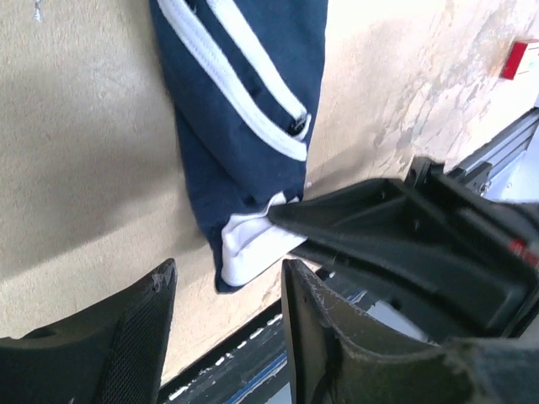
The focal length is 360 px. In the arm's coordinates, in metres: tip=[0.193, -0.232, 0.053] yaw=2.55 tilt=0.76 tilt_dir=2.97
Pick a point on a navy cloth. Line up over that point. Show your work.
Navy cloth: pixel (238, 172)
Spot straight below the gripper: (174, 216)
Error right in the picture ~ 0.022 m
Error up in the picture ~ 0.026 m
Picture right, in the arm's axes = (cos(yaw), sin(yaw)) = (cos(2.55), sin(2.55)) = (-0.830, 0.558)
Picture up, in the arm's axes = (-sin(yaw), cos(yaw)) = (-0.558, -0.830)
Move = error right * picture right + error up * picture up = 0.022 * (-0.830, 0.558) + 0.026 * (-0.558, -0.830) = (-0.033, -0.009) m
Goal = tip + move = (0.193, -0.232) + (-0.033, -0.009) = (0.160, -0.241) m
Length of the move = sqrt((-0.033)**2 + (-0.009)**2) = 0.034 m
Lined up before the move (within 0.02 m)? 0.034 >= 0.02, so no
